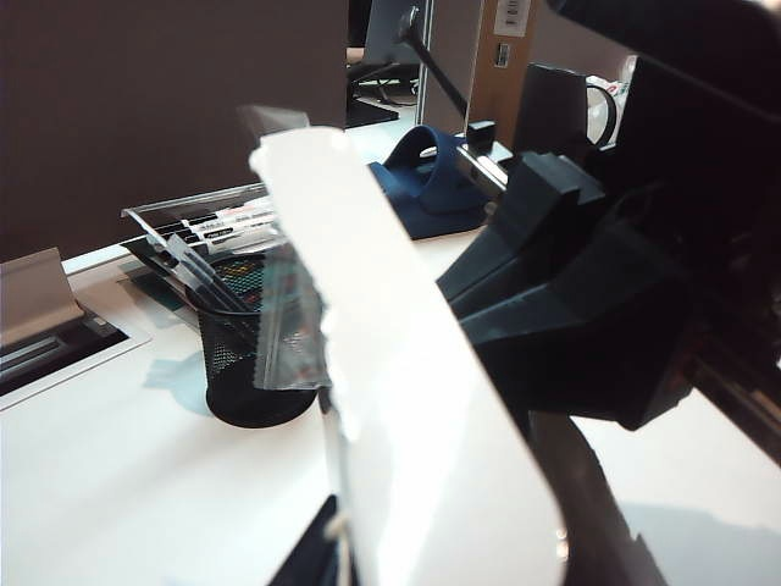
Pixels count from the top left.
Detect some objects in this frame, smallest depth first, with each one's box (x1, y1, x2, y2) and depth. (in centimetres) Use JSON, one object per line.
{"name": "black mesh pen holder", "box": [188, 255, 316, 429], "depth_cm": 37.5}
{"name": "clear plastic wrapper", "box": [122, 183, 286, 256], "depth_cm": 53.4}
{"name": "black mug", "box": [513, 63, 617, 160], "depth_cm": 82.3}
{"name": "computer monitor", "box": [345, 0, 427, 128], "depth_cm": 124.9}

